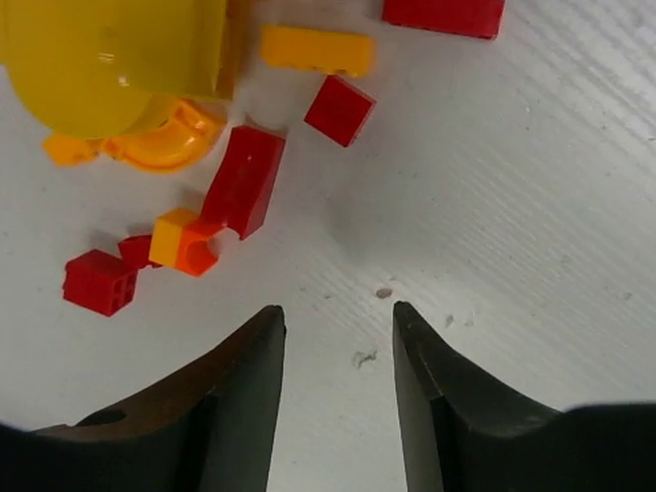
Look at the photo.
Query: Say right or left: which way should the red wedge move to be centred horizontally in this photo?
Result: Left.
Query: right or left: where does the small red block @ 100,281 have to go to get to the red wedge?
Result: Right.
Query: To land on the small red block @ 100,281, should the red wedge move up or down on screen?
Result: Down.
Query: Is the width of the small red block @ 100,281 greater than 5 cm?
Result: No.
